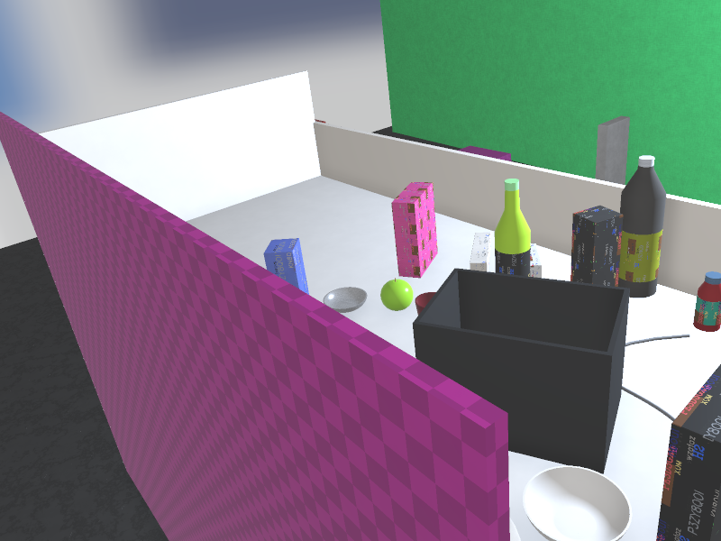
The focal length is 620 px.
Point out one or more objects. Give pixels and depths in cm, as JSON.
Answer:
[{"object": "bottle", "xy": [513, 235], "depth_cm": 131.4}, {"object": "box", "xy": [596, 246], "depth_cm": 129.5}]

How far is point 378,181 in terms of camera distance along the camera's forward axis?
2188mm

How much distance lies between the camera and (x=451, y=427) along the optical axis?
401mm

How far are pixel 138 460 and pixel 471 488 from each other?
1.748 m

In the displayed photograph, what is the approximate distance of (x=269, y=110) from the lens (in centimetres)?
226.6

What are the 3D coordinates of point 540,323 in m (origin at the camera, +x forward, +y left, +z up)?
(1.113, -0.321, -0.094)

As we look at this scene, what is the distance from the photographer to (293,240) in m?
1.405

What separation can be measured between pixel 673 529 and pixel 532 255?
2.538ft

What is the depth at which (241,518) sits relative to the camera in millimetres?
1011

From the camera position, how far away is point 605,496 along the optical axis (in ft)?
2.943

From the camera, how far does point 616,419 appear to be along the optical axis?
3.481 feet

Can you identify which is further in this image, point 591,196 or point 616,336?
point 591,196

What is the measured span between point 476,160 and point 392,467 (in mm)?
1391

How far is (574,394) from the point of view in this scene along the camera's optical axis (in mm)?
918

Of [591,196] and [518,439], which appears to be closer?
[518,439]

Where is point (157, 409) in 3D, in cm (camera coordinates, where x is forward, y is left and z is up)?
(129.6, 42.3, -29.0)

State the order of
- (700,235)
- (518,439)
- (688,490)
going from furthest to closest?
(700,235), (518,439), (688,490)

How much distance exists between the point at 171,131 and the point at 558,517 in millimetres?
1700
